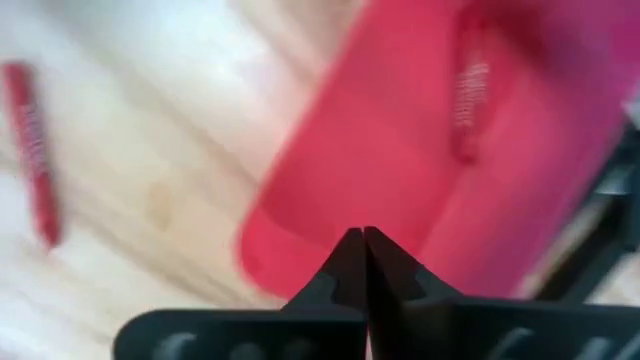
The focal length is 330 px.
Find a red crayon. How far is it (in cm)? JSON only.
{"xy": [25, 114], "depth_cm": 15.3}
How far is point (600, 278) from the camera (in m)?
0.25
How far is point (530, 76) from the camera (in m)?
0.21
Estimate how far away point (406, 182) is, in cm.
20.7
